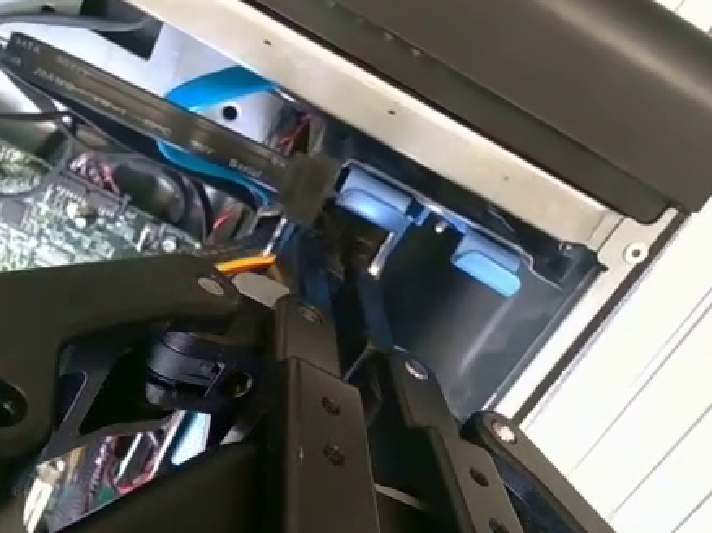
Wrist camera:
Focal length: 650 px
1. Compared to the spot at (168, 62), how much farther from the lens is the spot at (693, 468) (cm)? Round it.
19
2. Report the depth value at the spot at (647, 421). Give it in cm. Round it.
37
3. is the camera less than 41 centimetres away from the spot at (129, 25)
Yes.
